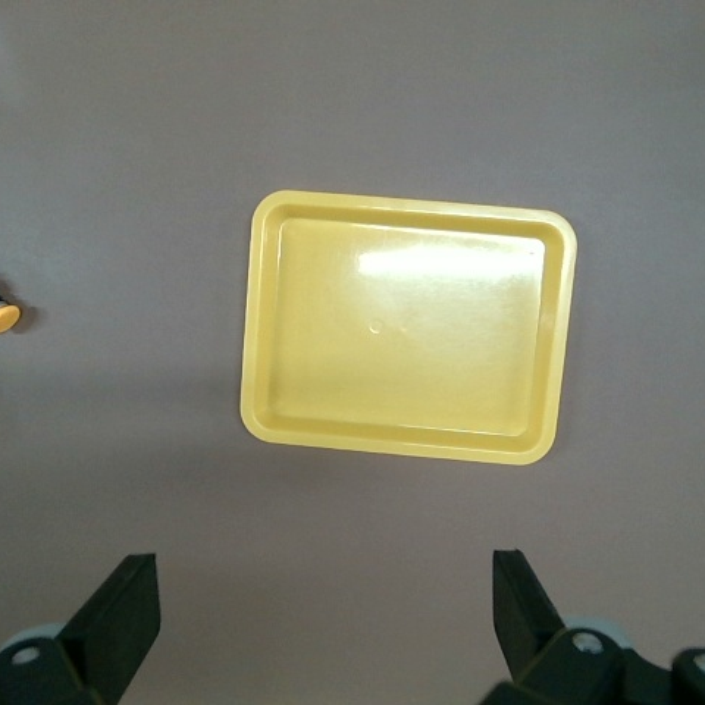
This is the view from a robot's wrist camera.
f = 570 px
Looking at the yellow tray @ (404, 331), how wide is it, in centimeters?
33.1
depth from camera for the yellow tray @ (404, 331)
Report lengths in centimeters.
61.3
